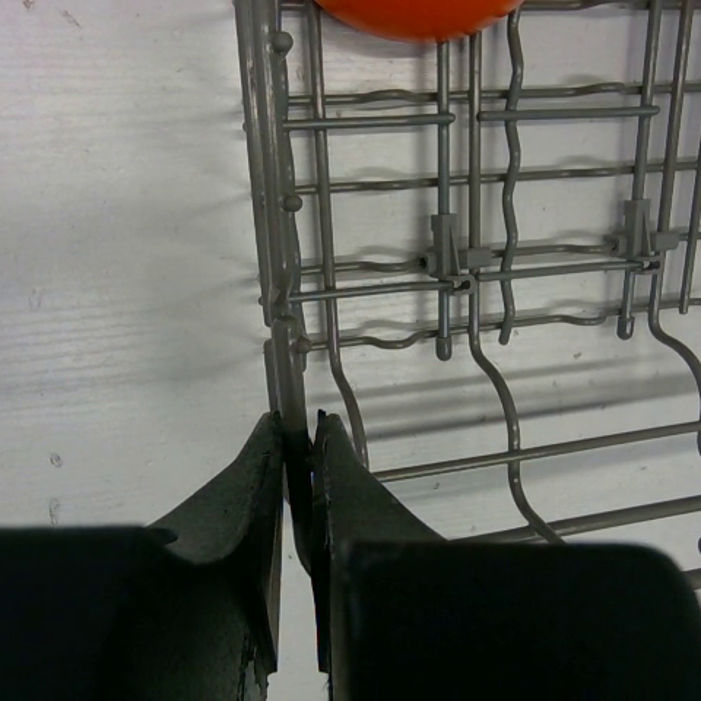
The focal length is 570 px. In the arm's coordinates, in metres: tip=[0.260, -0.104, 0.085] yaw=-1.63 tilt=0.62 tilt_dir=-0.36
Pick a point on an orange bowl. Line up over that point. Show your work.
Orange bowl: at (405, 28)
Spot straight below the gripper: (300, 448)
Gap right in the picture ~ 0.041 m
Gap up in the picture ~ 0.116 m
Picture right, in the arm's axes = (cos(yaw), sin(yaw)) = (cos(-1.63), sin(-1.63)) = (-0.059, -0.998)
Picture up, in the arm's axes = (-sin(yaw), cos(yaw)) = (0.998, -0.059)
Move = gap right * picture right + gap up * picture up = 0.041 * (-0.059, -0.998) + 0.116 * (0.998, -0.059) = (0.113, -0.048) m
New position = tip + move = (0.260, -0.104) + (0.113, -0.048) = (0.373, -0.152) m
Distance to move = sqrt(0.113**2 + (-0.048)**2) = 0.123 m
Lined up to begin with (within 0.02 m)? 0.123 >= 0.02, so no
